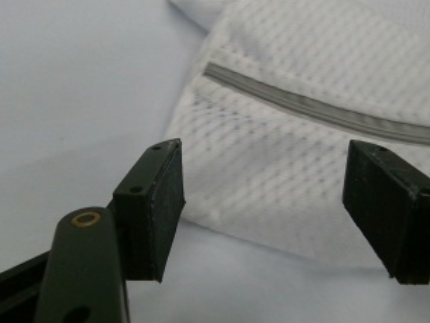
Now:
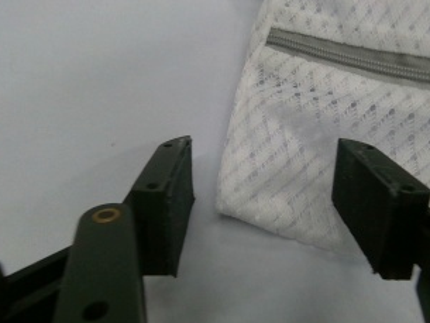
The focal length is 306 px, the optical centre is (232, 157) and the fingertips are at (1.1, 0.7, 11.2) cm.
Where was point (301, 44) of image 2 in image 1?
[229, 78]
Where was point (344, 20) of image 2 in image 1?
[264, 65]
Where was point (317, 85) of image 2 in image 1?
[239, 110]
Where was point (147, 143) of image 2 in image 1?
[94, 141]
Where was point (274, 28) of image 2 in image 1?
[210, 63]
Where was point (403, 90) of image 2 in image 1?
[301, 122]
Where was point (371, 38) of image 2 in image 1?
[282, 81]
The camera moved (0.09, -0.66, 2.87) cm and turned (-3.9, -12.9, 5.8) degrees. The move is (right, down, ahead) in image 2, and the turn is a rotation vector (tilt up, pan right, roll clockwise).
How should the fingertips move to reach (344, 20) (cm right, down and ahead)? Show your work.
Same point in image 1: (264, 65)
Lens distortion: small
Without the rotation = (264, 65) rotated by (3.9, 12.9, -5.8) degrees = (327, 30)
Disparity in x = 327 - 344 = -17 px
Pixels from centre = 327 - 232 = 95 px
Depth = (focal length * move right - pixels from centre * move ahead) / disparity = (306 * 0.09 - 95 * 2.87) / (-17) = (27.54 - 272.65) / (-17) = -245.11 / (-17) = 14.4 cm
Right of the camera = (x - centre x) * depth / focal length = (344 - 232) * 14.4 / 306 = 5.3 cm
Down from the camera = (y - centre y) * depth / focal length = (20 - 157) * 14.4 / 306 = -6.4 cm
From the fingertips = (right, down, depth) - fingertips = (5.3, -6.4, 14.4) - (1.1, 0.7, 11.2) = (4.2, -7.1, 3.2) cm
Between the fingers? no
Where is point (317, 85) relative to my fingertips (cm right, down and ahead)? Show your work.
Same point in image 1: (239, 110)
Lens distortion: small
Without the rotation = (239, 110) rotated by (3.9, 12.9, -5.8) degrees = (304, 83)
Disparity in x = 304 - 317 = -13 px
Pixels from centre = 304 - 232 = 72 px
Depth = (focal length * move right - pixels from centre * move ahead) / disparity = (306 * 0.09 - 72 * 2.87) / (-13) = (27.54 - 206.64) / (-13) = -179.1 / (-13) = 13.8 cm
Right of the camera = (x - centre x) * depth / focal length = (317 - 232) * 13.8 / 306 = 3.8 cm
Down from the camera = (y - centre y) * depth / focal length = (85 - 157) * 13.8 / 306 = -3.2 cm
From the fingertips = (right, down, depth) - fingertips = (3.8, -3.2, 13.8) - (1.1, 0.7, 11.2) = (2.7, -3.9, 2.6) cm
Between the fingers? no
